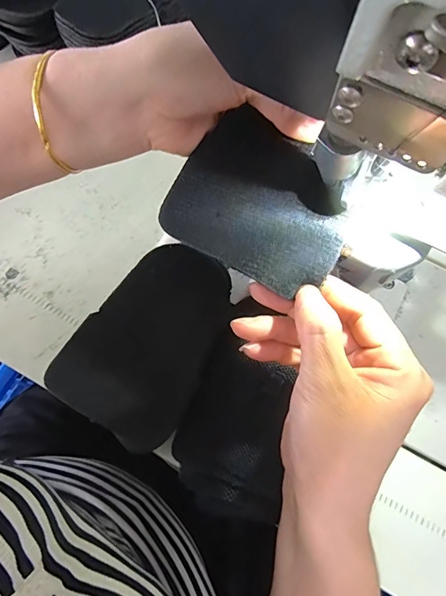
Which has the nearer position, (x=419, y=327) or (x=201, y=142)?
(x=201, y=142)

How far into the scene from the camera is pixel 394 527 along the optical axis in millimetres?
342

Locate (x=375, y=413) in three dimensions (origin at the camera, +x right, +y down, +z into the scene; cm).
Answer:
(7.0, 5.3, 17.8)

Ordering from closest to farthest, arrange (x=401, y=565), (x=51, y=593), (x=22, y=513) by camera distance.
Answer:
(x=51, y=593) → (x=22, y=513) → (x=401, y=565)

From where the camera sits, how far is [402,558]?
1.097ft

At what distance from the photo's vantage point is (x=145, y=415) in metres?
0.292

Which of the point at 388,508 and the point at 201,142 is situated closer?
the point at 201,142

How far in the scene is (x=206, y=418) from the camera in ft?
0.975

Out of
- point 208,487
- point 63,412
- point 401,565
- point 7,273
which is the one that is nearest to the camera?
point 208,487

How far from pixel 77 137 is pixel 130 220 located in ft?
0.695

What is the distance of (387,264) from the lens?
21.4 centimetres

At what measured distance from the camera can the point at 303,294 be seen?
0.671 feet

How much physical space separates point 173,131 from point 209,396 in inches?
7.56

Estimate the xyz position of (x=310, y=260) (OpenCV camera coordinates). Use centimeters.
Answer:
(4.7, -2.0, 20.9)

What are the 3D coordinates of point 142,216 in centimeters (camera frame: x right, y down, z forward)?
(-8.6, -8.6, 41.3)

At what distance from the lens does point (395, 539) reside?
339 millimetres

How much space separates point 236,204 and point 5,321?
27.8cm

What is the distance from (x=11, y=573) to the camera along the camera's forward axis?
188 mm

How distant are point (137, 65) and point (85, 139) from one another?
1.90 inches

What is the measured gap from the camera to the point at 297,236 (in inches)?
8.27

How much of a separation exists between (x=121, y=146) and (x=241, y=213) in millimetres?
75

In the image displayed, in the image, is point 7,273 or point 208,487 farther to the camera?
point 7,273

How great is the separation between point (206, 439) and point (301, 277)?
0.154 meters
